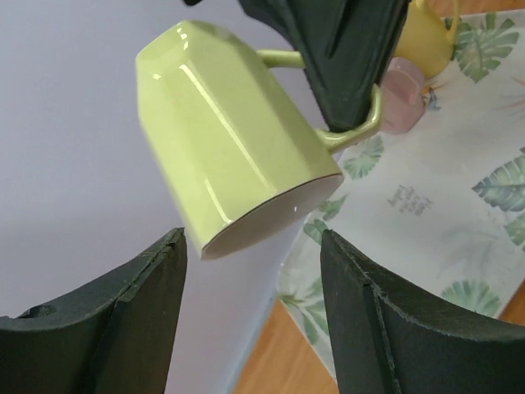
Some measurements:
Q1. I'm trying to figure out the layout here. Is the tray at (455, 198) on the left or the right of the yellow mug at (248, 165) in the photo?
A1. right

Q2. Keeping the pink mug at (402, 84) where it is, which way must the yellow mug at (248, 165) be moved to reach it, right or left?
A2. right

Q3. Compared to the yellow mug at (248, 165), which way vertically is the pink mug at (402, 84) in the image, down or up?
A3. up

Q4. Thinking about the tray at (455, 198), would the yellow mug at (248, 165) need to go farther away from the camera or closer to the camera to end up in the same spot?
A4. farther

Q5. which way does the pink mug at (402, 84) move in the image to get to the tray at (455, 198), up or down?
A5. down

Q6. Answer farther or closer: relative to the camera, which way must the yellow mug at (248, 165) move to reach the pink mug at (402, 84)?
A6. farther

